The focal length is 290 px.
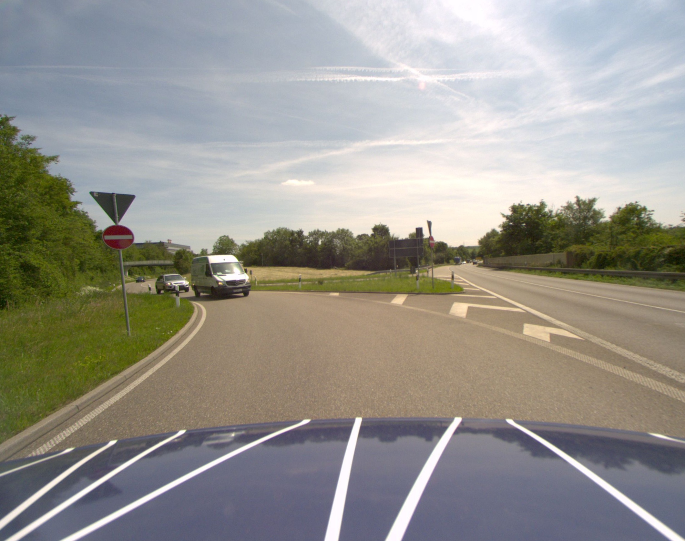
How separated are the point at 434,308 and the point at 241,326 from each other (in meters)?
6.49

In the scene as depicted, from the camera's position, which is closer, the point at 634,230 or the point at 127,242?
the point at 127,242

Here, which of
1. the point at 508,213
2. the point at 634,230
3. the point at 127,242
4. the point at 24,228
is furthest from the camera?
the point at 508,213

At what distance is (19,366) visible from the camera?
5822mm

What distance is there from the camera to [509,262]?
4484cm

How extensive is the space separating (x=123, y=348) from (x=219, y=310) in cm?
641

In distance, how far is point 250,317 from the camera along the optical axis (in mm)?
10547

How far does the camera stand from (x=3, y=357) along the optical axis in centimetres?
588

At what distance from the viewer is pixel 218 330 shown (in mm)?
8717

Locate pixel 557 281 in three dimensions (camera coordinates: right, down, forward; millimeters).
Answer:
(15393, 812, 20100)

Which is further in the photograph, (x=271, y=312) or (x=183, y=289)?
(x=183, y=289)

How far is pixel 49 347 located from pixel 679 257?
968 inches

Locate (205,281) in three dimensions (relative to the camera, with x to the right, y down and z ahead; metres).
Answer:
(-8.00, 0.64, 17.81)

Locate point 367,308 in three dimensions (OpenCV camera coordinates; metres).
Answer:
(0.97, 1.43, 10.92)

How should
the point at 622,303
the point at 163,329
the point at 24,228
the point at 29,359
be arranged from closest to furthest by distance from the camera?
1. the point at 29,359
2. the point at 163,329
3. the point at 622,303
4. the point at 24,228

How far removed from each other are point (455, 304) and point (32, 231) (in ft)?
80.7

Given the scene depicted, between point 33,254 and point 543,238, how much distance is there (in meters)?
55.5

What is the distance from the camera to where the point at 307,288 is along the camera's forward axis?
19.4 metres

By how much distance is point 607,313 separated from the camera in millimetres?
8082

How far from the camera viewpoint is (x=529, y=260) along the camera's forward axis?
36.7m

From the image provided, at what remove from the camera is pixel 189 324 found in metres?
9.57

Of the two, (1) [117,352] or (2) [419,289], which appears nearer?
(1) [117,352]

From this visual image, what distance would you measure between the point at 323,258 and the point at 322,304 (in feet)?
193
